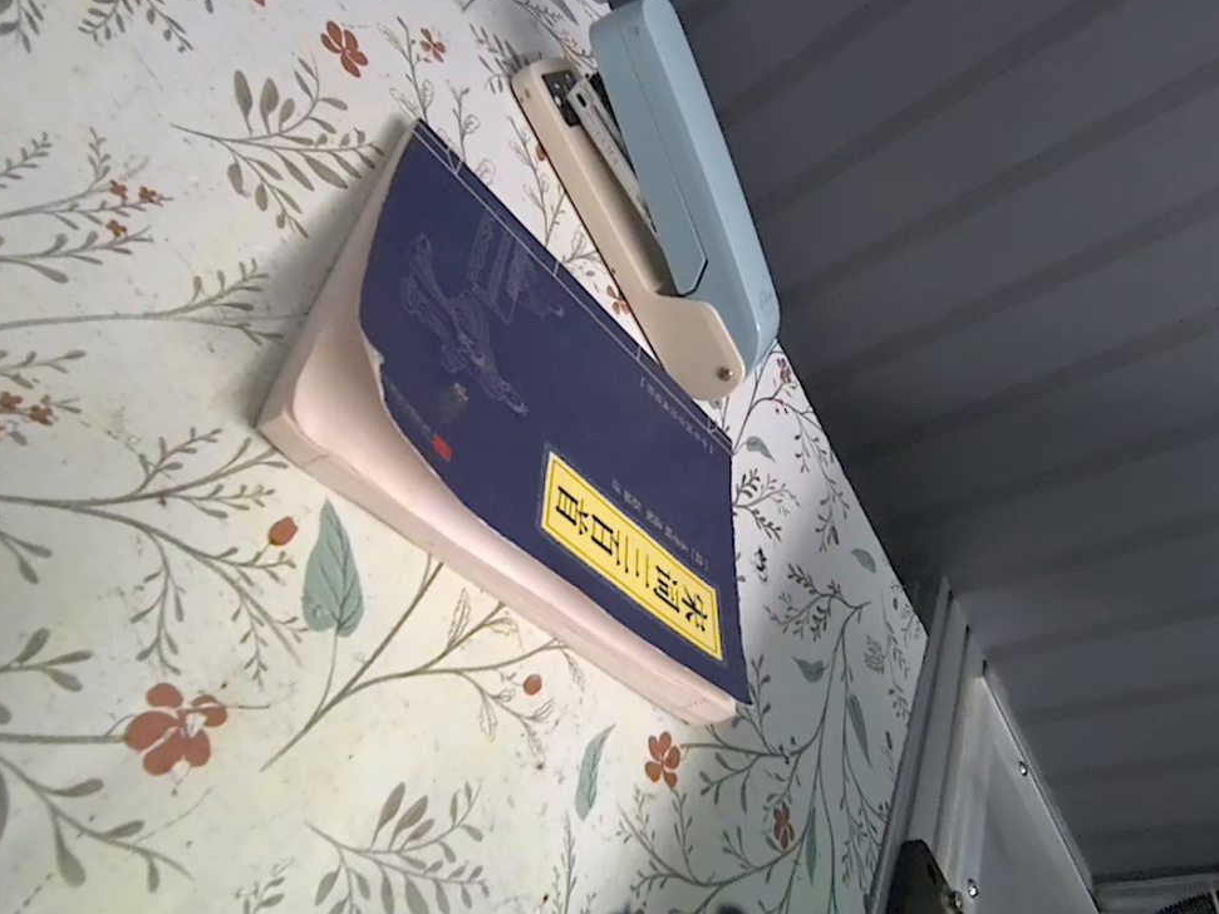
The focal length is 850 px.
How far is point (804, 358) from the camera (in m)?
0.572
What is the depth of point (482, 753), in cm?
23.7
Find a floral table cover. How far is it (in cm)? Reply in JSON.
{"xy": [63, 841], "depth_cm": 15.6}
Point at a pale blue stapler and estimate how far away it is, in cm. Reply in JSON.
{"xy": [624, 119], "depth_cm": 33.8}
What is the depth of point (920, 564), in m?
0.604
